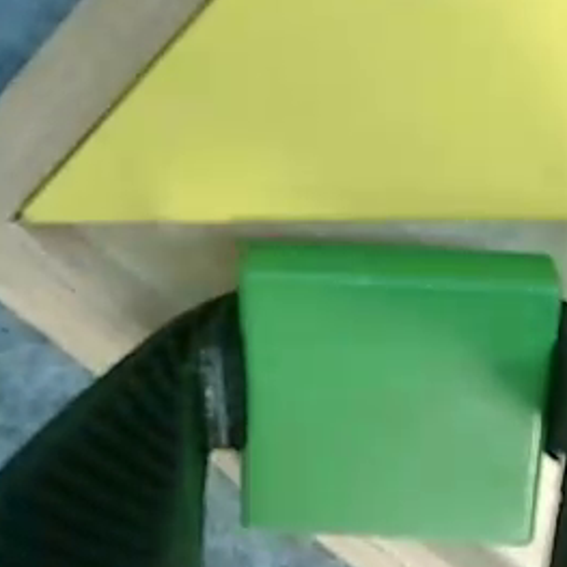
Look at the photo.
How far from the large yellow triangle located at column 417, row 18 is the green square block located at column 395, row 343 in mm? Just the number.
37
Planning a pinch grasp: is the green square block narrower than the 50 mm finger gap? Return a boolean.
true
